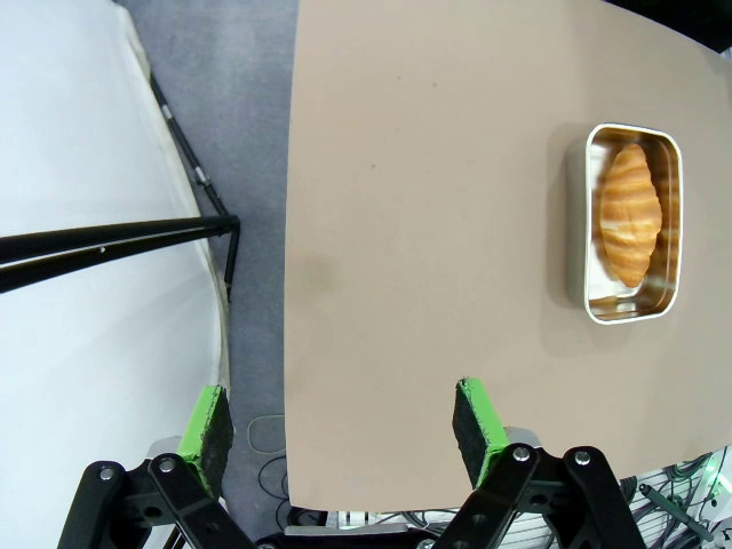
the surface at (x=160, y=143) or the surface at (x=388, y=124) nearer to camera the surface at (x=388, y=124)
Need to know the nearer one: the surface at (x=142, y=383) or the surface at (x=549, y=49). the surface at (x=549, y=49)
Please tell me the depth of the surface at (x=679, y=458) as seen from the camera. Answer in cm. A rough figure will do. about 46 centimetres
